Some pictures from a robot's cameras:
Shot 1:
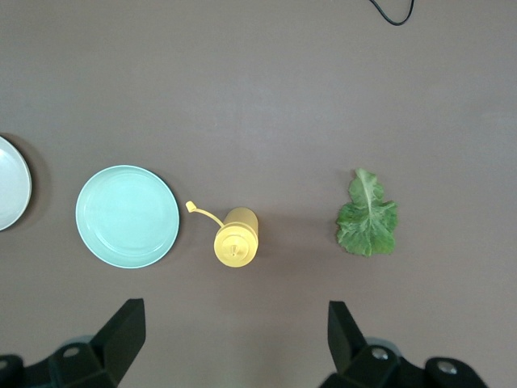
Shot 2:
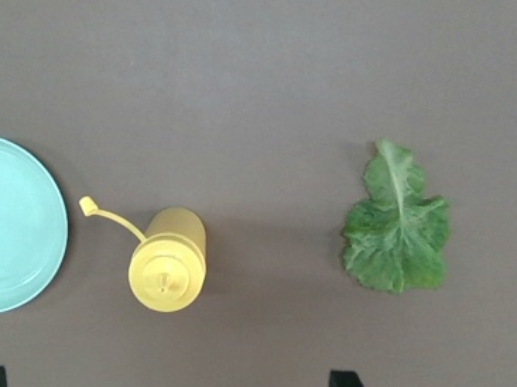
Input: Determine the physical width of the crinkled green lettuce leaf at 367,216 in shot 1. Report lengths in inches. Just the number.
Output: 4.3
